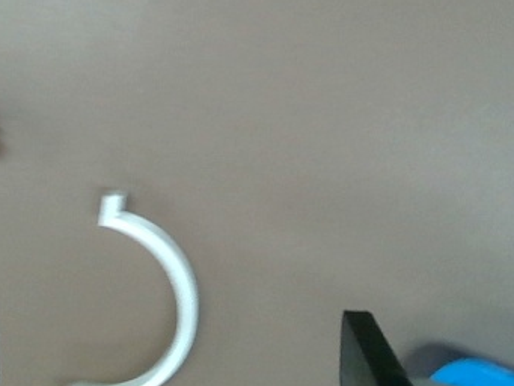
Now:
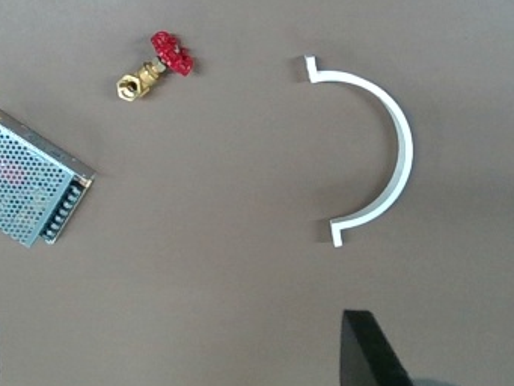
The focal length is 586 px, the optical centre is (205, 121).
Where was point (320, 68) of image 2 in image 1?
[127, 209]
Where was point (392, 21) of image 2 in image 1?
[224, 192]
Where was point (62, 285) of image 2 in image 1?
out of view
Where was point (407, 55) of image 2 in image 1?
[226, 235]
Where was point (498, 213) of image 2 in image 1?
out of view
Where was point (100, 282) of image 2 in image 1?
out of view
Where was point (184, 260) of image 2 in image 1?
out of view
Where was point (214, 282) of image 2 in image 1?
out of view
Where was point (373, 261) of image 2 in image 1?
out of view
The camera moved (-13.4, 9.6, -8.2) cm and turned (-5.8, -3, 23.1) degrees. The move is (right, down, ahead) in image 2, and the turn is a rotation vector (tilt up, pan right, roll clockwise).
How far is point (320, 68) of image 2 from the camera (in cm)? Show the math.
In image 1: (127, 209)
Lens distortion: small
With the camera's turn undone = (127, 209) rotated by (5.8, 3, -23.1) degrees = (186, 167)
Parallax in x = 186 - 320 = -134 px
Pixels from centre = 186 - 205 = -19 px
Depth = (focal length · move right - pixels from centre · move ahead) / parallax = (586 · (-13.4) - (-19) · (-8.2)) / (-134) = (-7852.4 - 155.8) / (-134) = -8008.2 / (-134) = 59.8 cm
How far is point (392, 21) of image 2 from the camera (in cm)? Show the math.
In image 1: (224, 192)
Lens distortion: small
With the camera's turn undone = (224, 192) rotated by (5.8, 3, -23.1) degrees = (268, 115)
Parallax in x = 268 - 392 = -124 px
Pixels from centre = 268 - 205 = 63 px
Depth = (focal length · move right - pixels from centre · move ahead) / parallax = (586 · (-13.4) - 63 · (-8.2)) / (-124) = (-7852.4 - (-516.6)) / (-124) = -7335.8 / (-124) = 59.2 cm
